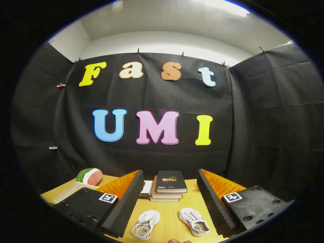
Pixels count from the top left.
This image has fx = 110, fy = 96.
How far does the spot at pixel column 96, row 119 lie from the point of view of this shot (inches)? 34.7 inches.
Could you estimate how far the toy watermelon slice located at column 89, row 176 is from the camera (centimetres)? 52.4 centimetres.
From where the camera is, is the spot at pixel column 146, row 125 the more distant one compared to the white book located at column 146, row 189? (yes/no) Yes.
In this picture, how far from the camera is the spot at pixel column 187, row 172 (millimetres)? 898 millimetres.
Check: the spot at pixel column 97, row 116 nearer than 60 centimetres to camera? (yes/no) No.
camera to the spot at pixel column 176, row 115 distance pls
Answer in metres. 0.938 metres.
